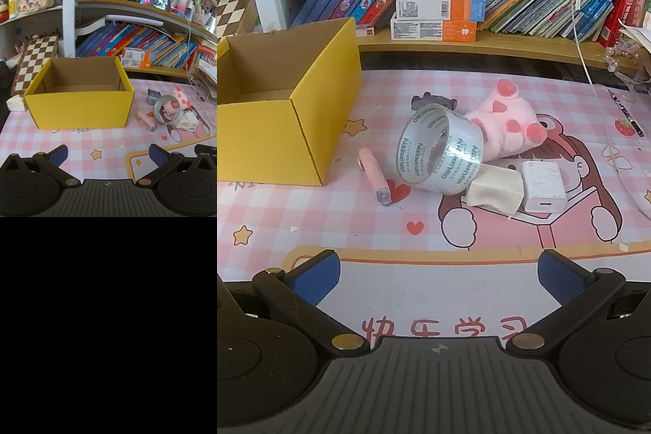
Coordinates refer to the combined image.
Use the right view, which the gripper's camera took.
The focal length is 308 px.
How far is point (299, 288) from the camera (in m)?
0.092
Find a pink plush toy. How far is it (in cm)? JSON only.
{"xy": [505, 129], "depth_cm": 31.4}
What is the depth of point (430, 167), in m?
0.328
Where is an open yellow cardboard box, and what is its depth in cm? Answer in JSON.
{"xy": [254, 135], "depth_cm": 27.0}
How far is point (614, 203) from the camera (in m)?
0.317
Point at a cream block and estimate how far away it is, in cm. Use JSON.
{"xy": [495, 189], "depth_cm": 28.7}
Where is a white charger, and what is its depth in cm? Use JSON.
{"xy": [543, 185], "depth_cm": 30.2}
